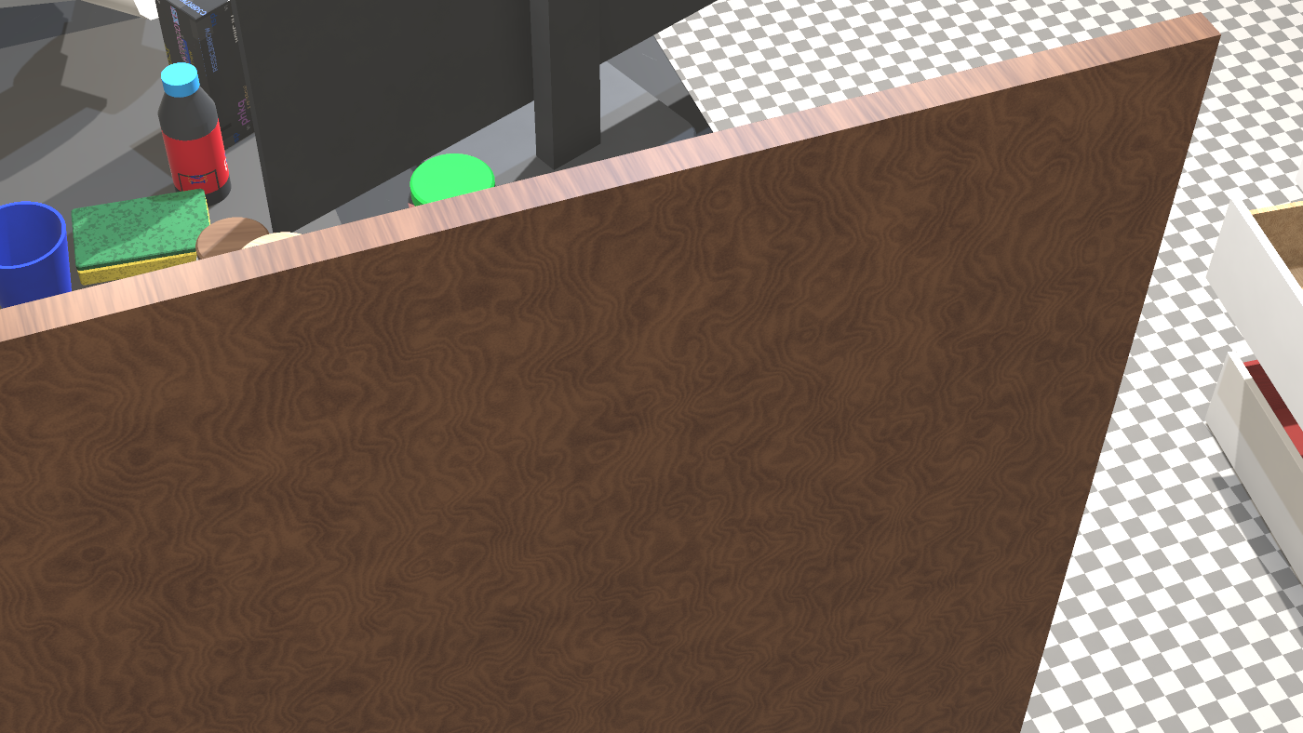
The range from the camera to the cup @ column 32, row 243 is 162cm.
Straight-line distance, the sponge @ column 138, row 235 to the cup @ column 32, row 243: 9cm.
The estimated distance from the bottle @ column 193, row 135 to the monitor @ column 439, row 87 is 22cm.
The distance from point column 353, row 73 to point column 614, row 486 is 58cm.
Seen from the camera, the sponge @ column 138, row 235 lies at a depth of 166cm.
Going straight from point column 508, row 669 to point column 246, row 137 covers 77cm.
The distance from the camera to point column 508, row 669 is 118cm.
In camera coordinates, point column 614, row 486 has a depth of 109cm.
